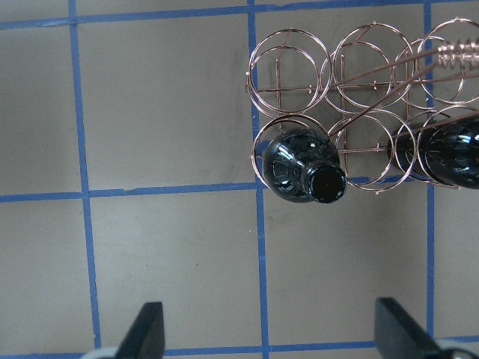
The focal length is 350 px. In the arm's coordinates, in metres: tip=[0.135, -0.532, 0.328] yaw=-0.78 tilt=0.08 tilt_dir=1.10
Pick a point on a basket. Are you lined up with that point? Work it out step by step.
Basket: at (299, 71)
Where the gripper would land: (256, 215)
Error right in the picture ≈ 0.062 m
Error up in the picture ≈ 0.199 m
Picture right, in the arm's axes = (cos(yaw), sin(yaw)) = (cos(-0.78), sin(-0.78)) = (0.711, -0.703)
Picture up, in the arm's axes = (-sin(yaw), cos(yaw)) = (0.703, 0.711)
Move = error right * picture right + error up * picture up = 0.062 * (0.711, -0.703) + 0.199 * (0.703, 0.711) = (0.184, 0.098) m
Goal = tip + move = (0.135, -0.532) + (0.184, 0.098) = (0.319, -0.434) m
Distance to move = sqrt(0.184^2 + 0.098^2) = 0.208 m
Lined up (within 0.02 m)? 0.208 >= 0.02, so no
